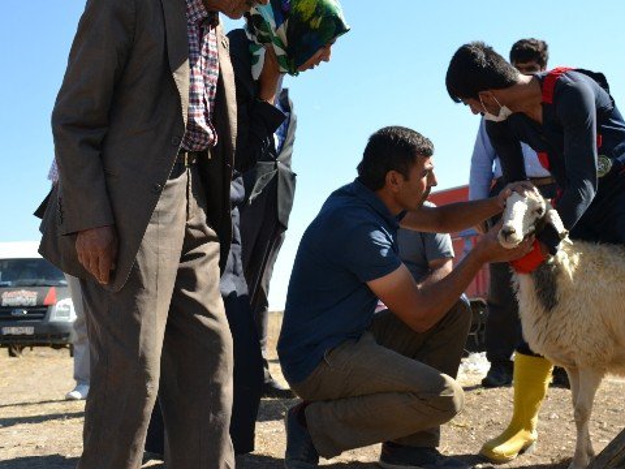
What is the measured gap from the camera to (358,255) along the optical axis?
144 inches

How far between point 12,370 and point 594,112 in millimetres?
11299

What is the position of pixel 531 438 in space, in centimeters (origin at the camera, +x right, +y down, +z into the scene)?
(111, 103, 428)

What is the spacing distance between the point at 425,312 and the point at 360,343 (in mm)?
312

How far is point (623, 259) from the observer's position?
387cm

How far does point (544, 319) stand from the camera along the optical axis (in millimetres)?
3937

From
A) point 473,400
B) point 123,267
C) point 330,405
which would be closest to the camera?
point 123,267

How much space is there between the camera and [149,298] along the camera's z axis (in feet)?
8.23

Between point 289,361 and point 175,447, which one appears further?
point 289,361

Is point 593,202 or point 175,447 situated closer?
point 175,447

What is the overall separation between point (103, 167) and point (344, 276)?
152 centimetres

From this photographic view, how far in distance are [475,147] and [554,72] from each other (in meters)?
2.23

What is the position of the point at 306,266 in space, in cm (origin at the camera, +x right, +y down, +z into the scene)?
(-3, 14, 387)

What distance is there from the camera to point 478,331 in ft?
35.3

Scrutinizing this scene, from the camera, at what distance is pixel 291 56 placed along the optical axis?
350 centimetres

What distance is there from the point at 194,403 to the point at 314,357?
1027 millimetres

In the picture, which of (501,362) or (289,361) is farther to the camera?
(501,362)

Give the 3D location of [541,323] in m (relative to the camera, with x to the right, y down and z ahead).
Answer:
(1.07, 0.42, 3.95)

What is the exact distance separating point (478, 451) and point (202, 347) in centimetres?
212

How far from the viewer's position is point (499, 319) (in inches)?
241

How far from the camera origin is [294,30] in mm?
3466

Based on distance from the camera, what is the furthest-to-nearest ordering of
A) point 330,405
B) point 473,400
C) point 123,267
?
point 473,400
point 330,405
point 123,267

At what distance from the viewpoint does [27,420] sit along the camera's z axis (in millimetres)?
5774
